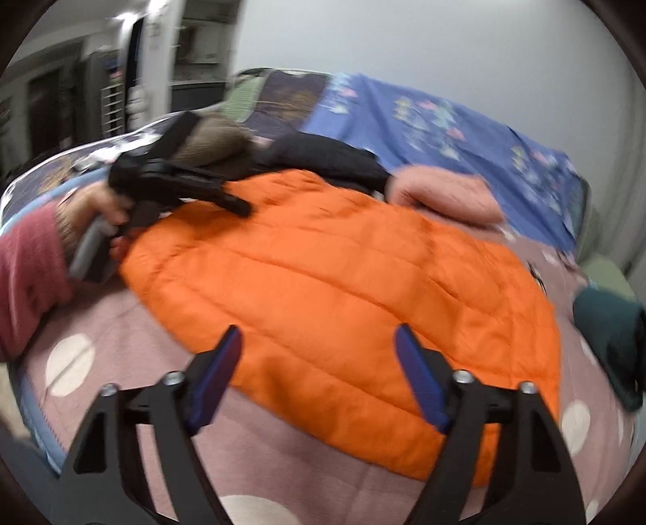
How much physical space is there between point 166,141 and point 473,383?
0.280 meters

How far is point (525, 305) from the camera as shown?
19.9 cm

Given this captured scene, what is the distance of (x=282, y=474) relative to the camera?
12.7 centimetres

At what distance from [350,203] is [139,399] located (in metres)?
0.277

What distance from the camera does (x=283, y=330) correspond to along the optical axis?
15.5 centimetres

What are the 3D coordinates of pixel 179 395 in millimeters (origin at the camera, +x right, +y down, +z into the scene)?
(-47, 44, 66)

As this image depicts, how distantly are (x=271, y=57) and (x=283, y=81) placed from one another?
31.8 centimetres

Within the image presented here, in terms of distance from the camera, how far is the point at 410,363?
0.312 ft

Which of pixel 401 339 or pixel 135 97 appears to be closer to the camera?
pixel 401 339

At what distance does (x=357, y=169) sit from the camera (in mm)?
412

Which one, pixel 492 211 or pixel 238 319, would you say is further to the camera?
pixel 492 211

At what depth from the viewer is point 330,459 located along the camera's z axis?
0.460 ft

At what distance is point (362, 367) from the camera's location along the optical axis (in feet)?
0.463

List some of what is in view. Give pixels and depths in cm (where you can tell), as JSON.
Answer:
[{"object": "dark green garment", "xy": [610, 339]}, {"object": "jacket", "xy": [343, 283], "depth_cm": 17.9}, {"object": "blue patterned sheet", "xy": [444, 129], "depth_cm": 88.9}, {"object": "pink sleeve", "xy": [28, 275]}]

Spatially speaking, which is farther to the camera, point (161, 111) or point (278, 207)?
point (161, 111)

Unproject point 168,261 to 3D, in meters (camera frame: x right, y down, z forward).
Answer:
(-0.134, -0.004, 0.195)

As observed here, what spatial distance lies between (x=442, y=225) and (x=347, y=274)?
7.02 inches

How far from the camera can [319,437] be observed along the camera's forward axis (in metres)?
0.141
